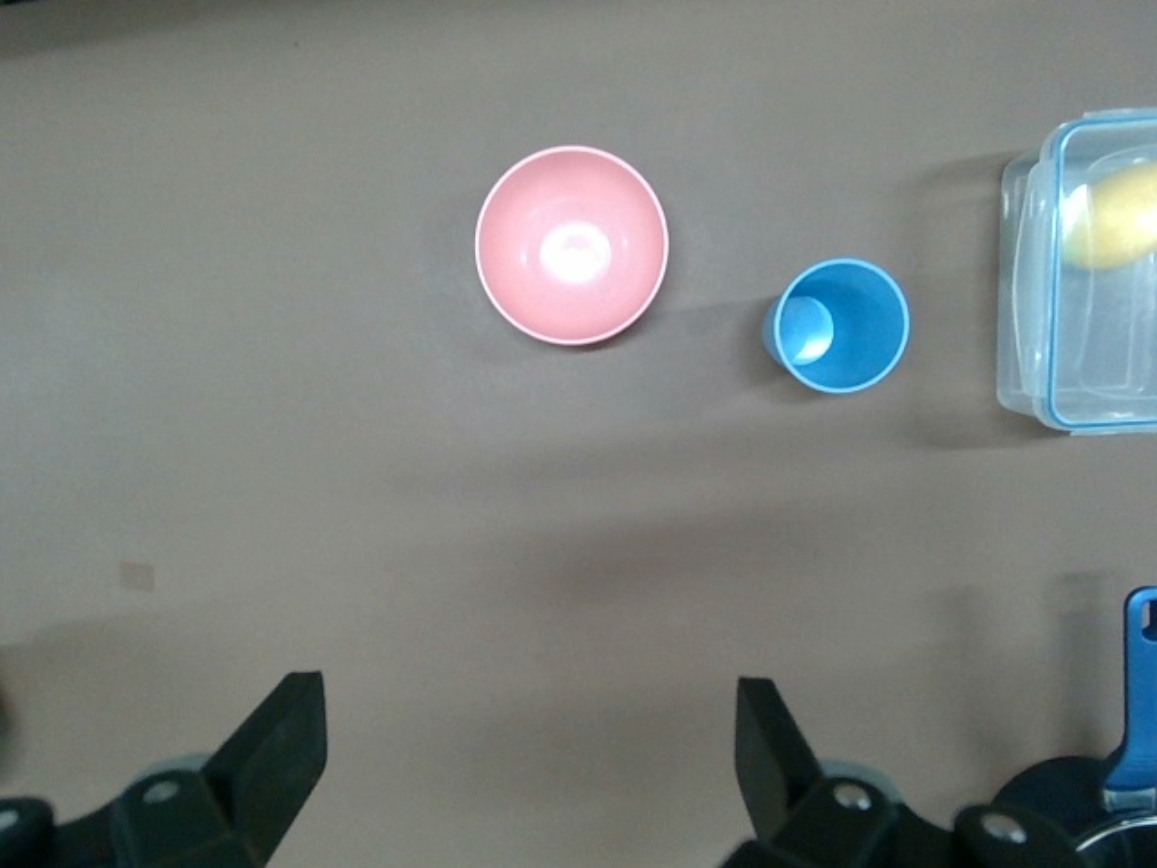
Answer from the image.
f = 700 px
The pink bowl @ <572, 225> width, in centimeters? 13.8
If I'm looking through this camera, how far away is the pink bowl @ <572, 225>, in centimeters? 52.7
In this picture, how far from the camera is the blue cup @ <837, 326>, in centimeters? 52.8
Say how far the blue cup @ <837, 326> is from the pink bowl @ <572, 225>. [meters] 0.215
